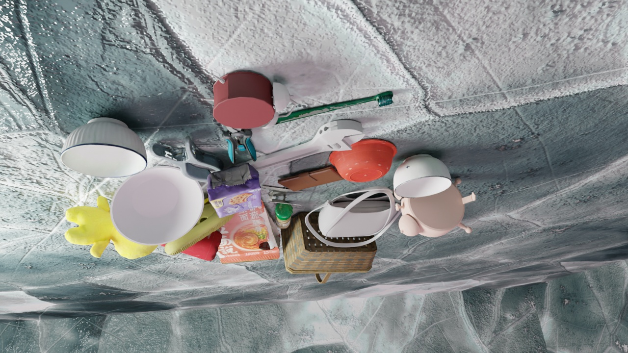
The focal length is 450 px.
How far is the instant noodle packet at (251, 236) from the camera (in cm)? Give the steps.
Opposite edges: (217, 251), (279, 251)
Actual span ≈ 15.5 cm
Apparent span = 279 - 217 = 62 px
Depth = focal length · actual span / apparent span = 450 · 15.5 / 62 = 112.5 cm
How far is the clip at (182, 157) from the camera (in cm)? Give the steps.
Opposite edges: (151, 145), (206, 181)
Actual span ≈ 11.8 cm
Apparent span = √((206 - 151)² + (181 - 145)²) = 66 px
Depth = focal length · actual span / apparent span = 450 · 11.8 / 66 = 80.5 cm
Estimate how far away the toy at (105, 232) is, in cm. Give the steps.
Opposite edges: (65, 213), (156, 246)
Actual span ≈ 20.0 cm
Apparent span = √((156 - 65)² + (246 - 213)²) = 97 px
Depth = focal length · actual span / apparent span = 450 · 20.0 / 97 = 92.8 cm
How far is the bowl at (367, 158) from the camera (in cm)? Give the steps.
Opposite edges: (337, 171), (396, 147)
Actual span ≈ 12.1 cm
Apparent span = √((396 - 337)² + (171 - 147)²) = 64 px
Depth = focal length · actual span / apparent span = 450 · 12.1 / 64 = 85.1 cm
